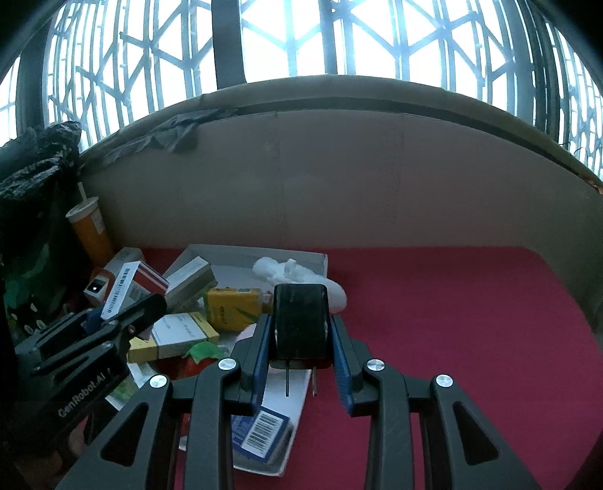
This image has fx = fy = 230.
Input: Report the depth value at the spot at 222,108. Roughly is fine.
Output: Looks like 32 cm.
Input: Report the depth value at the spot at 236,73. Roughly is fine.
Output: Looks like 35 cm.
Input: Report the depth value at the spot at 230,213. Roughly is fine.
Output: Looks like 41 cm.
